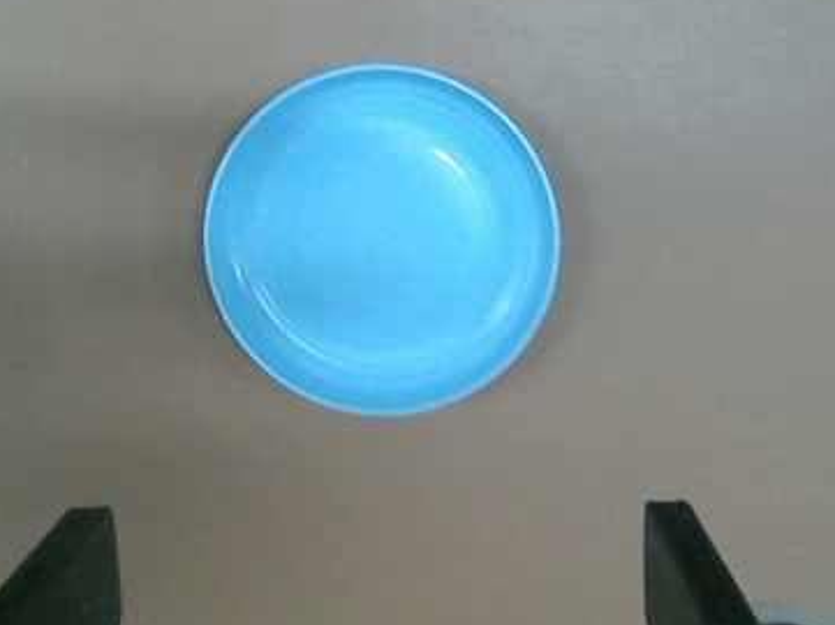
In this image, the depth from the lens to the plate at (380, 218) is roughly twenty inches.
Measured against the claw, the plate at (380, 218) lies left.
